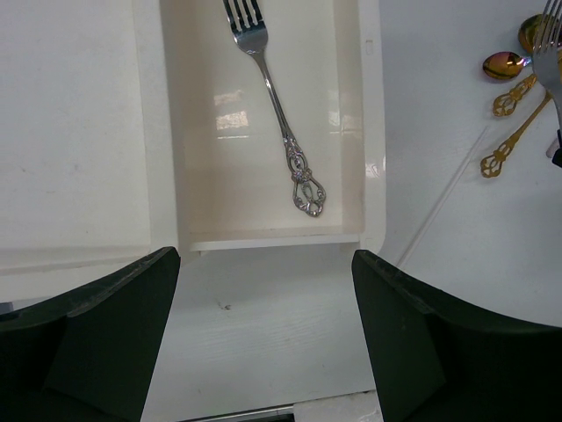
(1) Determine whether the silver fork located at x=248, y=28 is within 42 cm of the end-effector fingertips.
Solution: yes
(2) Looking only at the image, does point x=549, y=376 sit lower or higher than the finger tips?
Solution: lower
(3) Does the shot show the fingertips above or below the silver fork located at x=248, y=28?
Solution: below
